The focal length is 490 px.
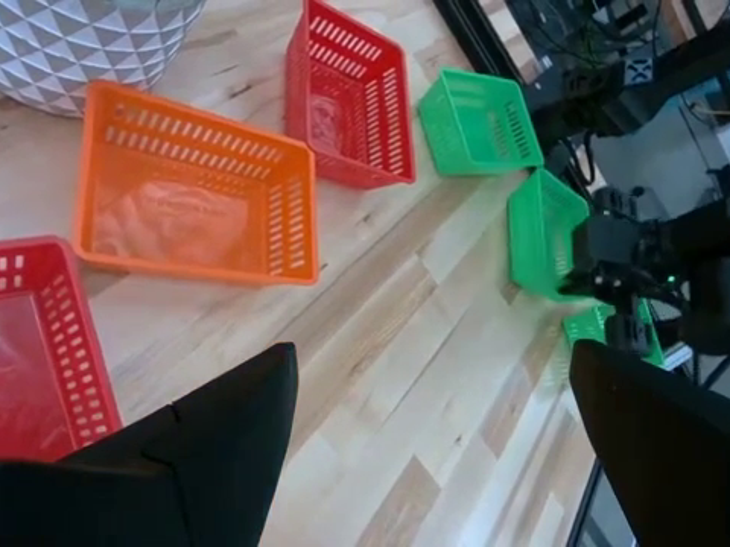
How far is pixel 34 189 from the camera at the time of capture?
318mm

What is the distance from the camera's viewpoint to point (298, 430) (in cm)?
38.2

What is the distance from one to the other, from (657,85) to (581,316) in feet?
0.96

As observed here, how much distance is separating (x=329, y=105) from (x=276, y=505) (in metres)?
0.37

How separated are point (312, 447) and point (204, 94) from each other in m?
0.30

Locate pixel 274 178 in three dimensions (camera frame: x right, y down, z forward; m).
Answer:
(-0.074, -0.078, 0.410)

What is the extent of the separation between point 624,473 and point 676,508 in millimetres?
13

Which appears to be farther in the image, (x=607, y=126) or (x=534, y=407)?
(x=607, y=126)

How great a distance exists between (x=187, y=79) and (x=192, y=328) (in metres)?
0.20

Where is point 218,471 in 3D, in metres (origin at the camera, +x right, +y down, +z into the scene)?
(-0.021, 0.028, 0.070)

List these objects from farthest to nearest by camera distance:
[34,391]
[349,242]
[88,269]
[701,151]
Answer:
[701,151]
[349,242]
[88,269]
[34,391]

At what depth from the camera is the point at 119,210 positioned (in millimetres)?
345

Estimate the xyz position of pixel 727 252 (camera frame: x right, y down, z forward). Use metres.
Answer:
(0.306, -0.017, 0.397)

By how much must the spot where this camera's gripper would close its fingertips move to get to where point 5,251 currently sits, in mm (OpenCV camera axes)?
(-196, -31, 146)

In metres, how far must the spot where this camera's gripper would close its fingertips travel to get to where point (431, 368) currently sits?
0.39

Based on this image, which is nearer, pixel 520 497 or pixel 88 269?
pixel 88 269

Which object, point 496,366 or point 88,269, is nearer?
point 88,269

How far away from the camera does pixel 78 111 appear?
0.33 metres

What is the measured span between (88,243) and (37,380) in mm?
83

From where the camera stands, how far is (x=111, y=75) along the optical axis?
0.985 ft

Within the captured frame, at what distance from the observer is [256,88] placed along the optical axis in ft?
1.46

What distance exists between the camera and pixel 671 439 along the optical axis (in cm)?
7.2

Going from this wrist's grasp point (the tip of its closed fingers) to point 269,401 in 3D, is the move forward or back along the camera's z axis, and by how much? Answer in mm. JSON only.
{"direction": "back", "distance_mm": 20}

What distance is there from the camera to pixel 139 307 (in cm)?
33.6

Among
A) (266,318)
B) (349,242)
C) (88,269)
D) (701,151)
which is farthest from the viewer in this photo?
(701,151)

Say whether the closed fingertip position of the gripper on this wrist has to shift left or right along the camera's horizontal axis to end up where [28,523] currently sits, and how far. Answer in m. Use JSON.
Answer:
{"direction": "left", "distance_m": 0.042}

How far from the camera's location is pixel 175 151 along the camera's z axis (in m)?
0.37
